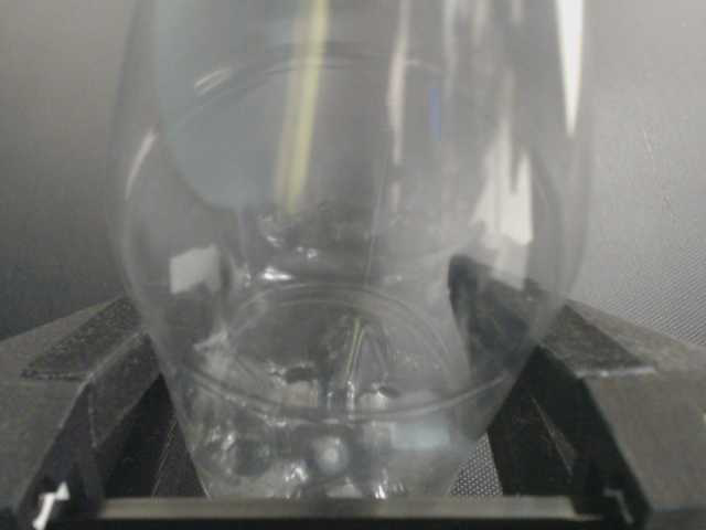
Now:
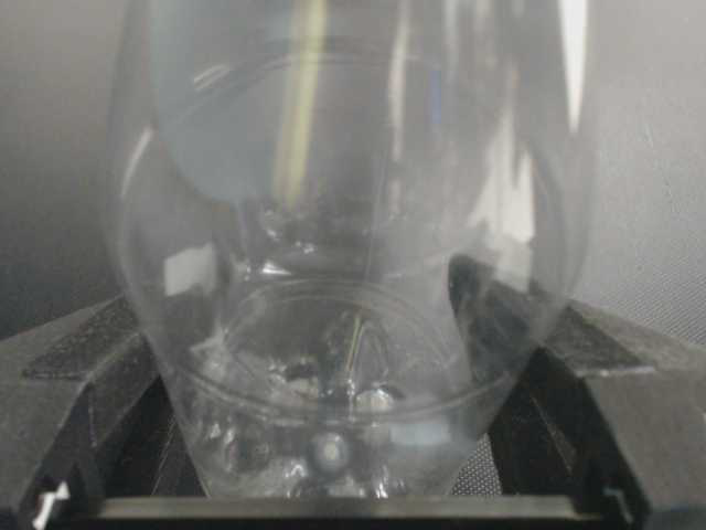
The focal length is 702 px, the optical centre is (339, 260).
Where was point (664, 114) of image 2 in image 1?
[662, 120]
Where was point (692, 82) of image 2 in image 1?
[689, 89]
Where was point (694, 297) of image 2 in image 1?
[695, 299]
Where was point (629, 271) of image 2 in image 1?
[629, 273]
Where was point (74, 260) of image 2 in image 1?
[76, 261]
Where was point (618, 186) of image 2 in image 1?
[617, 190]
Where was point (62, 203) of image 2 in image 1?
[64, 206]
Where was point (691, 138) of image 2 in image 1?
[689, 143]
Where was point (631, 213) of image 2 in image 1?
[631, 217]
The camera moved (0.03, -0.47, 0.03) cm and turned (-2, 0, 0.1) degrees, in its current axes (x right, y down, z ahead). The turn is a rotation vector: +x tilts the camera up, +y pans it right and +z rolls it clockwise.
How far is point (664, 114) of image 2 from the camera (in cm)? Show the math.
Same point in image 1: (662, 120)
Lens distortion: small
With the camera's turn undone = (662, 120) rotated by (2, 0, -0.1) degrees = (664, 94)
Parallax in y = 94 - 114 = -20 px
Pixels from centre = 94 - 260 = -166 px
Depth = (focal length · move down - pixels from centre · move ahead) / parallax = (702 · (-0.47) - (-166) · 0.03) / (-20) = (-329.94 - (-4.98)) / (-20) = -324.96 / (-20) = 16.2 cm
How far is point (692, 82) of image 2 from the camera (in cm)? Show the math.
Same point in image 1: (689, 89)
Lens distortion: small
With the camera's turn undone = (689, 89) rotated by (2, 0, -0.1) degrees = (692, 62)
Parallax in y = 62 - 82 = -20 px
Pixels from centre = 62 - 260 = -198 px
Depth = (focal length · move down - pixels from centre · move ahead) / parallax = (702 · (-0.47) - (-198) · 0.03) / (-20) = (-329.94 - (-5.94)) / (-20) = -324 / (-20) = 16.2 cm
